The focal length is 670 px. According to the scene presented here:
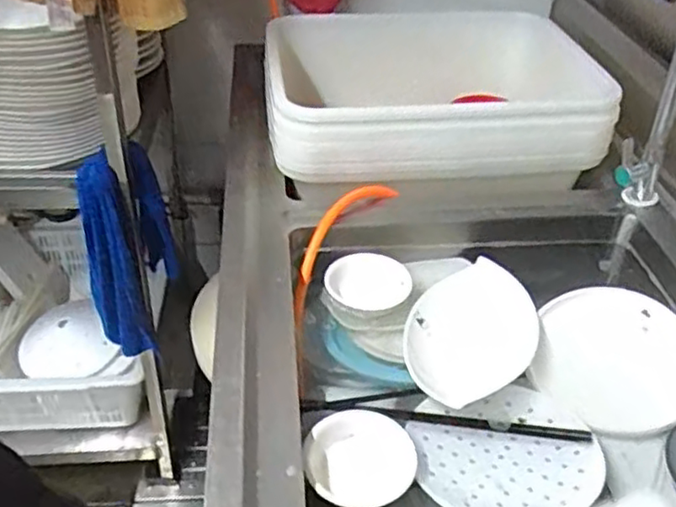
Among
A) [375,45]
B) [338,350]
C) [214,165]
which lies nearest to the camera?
[338,350]

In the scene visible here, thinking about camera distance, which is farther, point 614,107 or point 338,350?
point 614,107

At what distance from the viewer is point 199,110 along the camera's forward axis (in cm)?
155.7

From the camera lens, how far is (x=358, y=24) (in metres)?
1.26

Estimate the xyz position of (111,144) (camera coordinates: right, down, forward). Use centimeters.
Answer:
(-36.0, -17.3, 107.1)

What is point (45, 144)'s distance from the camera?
1039mm

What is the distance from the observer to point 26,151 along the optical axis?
103.7 centimetres

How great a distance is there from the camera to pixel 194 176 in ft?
5.22

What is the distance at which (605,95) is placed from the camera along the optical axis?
987 millimetres

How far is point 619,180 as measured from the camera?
978 millimetres

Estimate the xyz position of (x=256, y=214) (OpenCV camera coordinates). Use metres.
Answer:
(-0.116, -0.056, 0.956)

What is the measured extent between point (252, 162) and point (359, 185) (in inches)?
7.37

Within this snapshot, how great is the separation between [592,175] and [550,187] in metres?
0.08

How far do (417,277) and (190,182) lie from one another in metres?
0.83

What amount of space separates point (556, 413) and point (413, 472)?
0.19 meters

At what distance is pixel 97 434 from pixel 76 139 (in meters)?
0.68

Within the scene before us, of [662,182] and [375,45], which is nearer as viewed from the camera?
[662,182]

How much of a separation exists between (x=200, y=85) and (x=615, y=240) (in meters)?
0.97

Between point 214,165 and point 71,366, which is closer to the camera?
point 71,366

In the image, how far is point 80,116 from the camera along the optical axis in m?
1.02

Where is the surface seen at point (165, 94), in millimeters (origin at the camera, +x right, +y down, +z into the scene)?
(-362, -332, 1411)

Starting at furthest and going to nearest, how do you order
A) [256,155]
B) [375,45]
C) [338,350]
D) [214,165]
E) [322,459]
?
[214,165]
[375,45]
[256,155]
[338,350]
[322,459]

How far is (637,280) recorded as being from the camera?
965 millimetres
